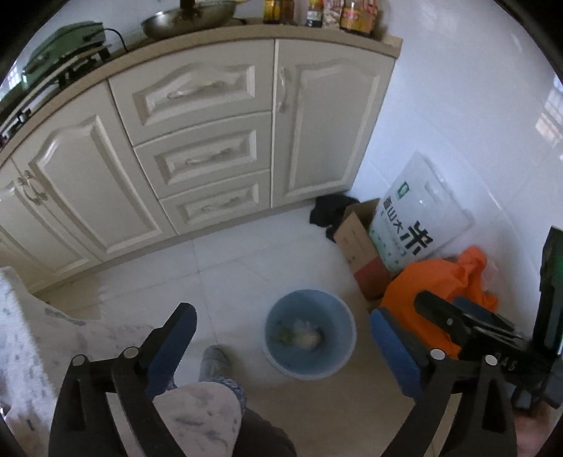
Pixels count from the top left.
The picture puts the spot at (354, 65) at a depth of four hundred thirty-five millimetres.
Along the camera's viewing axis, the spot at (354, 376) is six hundred ninety-six millimetres out.
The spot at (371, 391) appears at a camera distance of six hundred sixty-eight millimetres.
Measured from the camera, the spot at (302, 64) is four hundred six millimetres away.
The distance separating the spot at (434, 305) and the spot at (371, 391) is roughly seven hundred thirty-four millimetres.
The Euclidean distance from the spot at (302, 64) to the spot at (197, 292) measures eight hundred twenty millimetres.
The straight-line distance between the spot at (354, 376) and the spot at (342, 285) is three hundred fifty-six millimetres.
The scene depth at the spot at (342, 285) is eight hundred fifty-eight millimetres.
